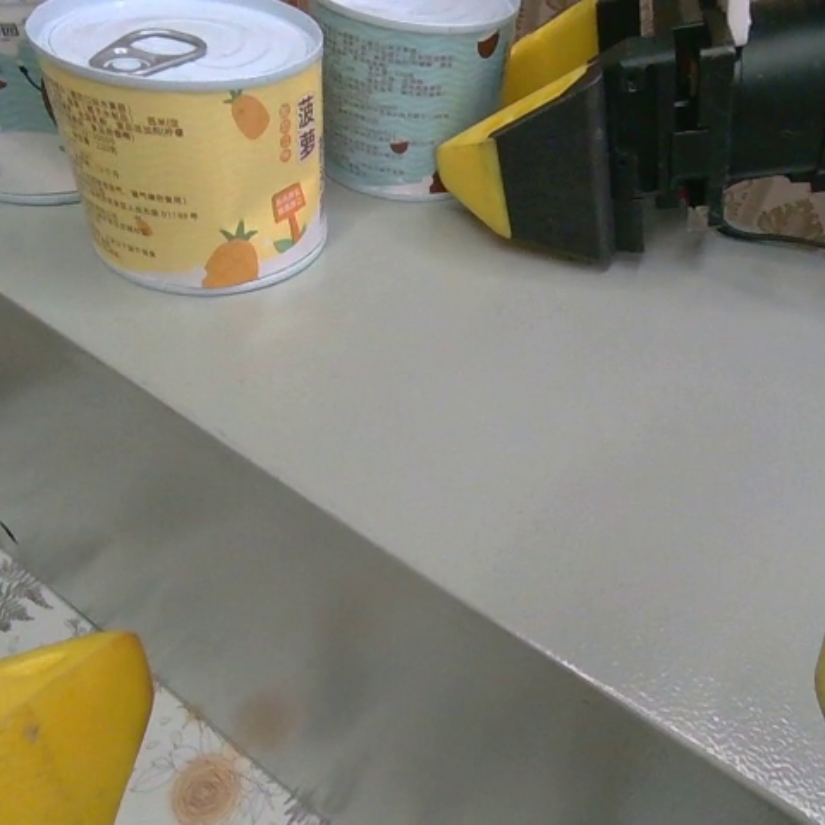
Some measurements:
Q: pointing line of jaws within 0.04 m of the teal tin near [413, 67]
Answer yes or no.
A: no
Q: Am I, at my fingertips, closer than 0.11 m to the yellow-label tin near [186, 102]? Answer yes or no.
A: no
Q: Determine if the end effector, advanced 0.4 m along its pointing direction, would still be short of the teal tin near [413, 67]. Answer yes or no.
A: no
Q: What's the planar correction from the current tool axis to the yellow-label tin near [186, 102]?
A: left 0.071 m, up 0.069 m
